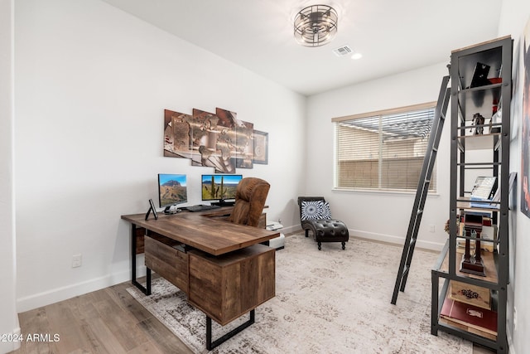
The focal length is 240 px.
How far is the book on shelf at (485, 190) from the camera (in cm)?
195.1
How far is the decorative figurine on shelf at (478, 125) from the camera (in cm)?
180.8
